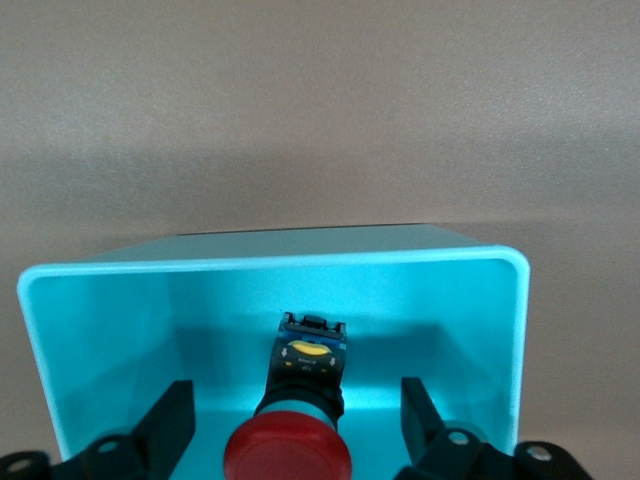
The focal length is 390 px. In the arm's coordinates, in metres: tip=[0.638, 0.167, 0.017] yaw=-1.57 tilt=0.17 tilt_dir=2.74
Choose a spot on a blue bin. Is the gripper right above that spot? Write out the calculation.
Blue bin: pixel (125, 322)
Where the gripper would land: (306, 355)
Gap right in the image ≈ -0.068 m
Gap up in the image ≈ 0.034 m
Image right, in the arm's axes = (cos(yaw), sin(yaw)) = (cos(-1.57), sin(-1.57)) = (0.001, -1.000)
Image up, in the arm's axes = (-sin(yaw), cos(yaw)) = (1.000, 0.001)
Move = gap right * image right + gap up * image up = -0.068 * (0.001, -1.000) + 0.034 * (1.000, 0.001) = (0.034, 0.068) m
Target = tip + move = (0.638, 0.167) + (0.034, 0.068) = (0.672, 0.235) m
Length of the move = sqrt(0.034^2 + 0.068^2) = 0.076 m
Lined up (within 0.02 m)? 0.076 >= 0.02, so no
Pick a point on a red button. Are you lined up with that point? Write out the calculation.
Red button: pixel (278, 445)
Where the gripper would land: (306, 355)
Gap right in the image ≈ 0.002 m
Gap up in the image ≈ 0.019 m, ignoring height (the point only appears below the landing spot because of the viewpoint)
Image right, in the arm's axes = (cos(yaw), sin(yaw)) = (cos(-1.57), sin(-1.57)) = (0.001, -1.000)
Image up, in the arm's axes = (-sin(yaw), cos(yaw)) = (1.000, 0.001)
Move = gap right * image right + gap up * image up = 0.002 * (0.001, -1.000) + 0.019 * (1.000, 0.001) = (0.019, -0.002) m
Target = tip + move = (0.638, 0.167) + (0.019, -0.002) = (0.657, 0.165) m
Length of the move = sqrt(0.019^2 + (-0.002)^2) = 0.019 m
Lined up (within 0.02 m)? 0.019 < 0.02, so yes
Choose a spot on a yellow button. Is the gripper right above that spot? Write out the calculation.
Yellow button: pixel (310, 349)
Where the gripper would land: (306, 355)
Gap right in the image ≈ 0.007 m
Gap up in the image ≈ 0.025 m
Image right, in the arm's axes = (cos(yaw), sin(yaw)) = (cos(-1.57), sin(-1.57)) = (0.001, -1.000)
Image up, in the arm's axes = (-sin(yaw), cos(yaw)) = (1.000, 0.001)
Move = gap right * image right + gap up * image up = 0.007 * (0.001, -1.000) + 0.025 * (1.000, 0.001) = (0.025, -0.007) m
Target = tip + move = (0.638, 0.167) + (0.025, -0.007) = (0.663, 0.160) m
Length of the move = sqrt(0.025^2 + (-0.007)^2) = 0.026 m
Lined up (within 0.02 m)? 0.026 >= 0.02, so no
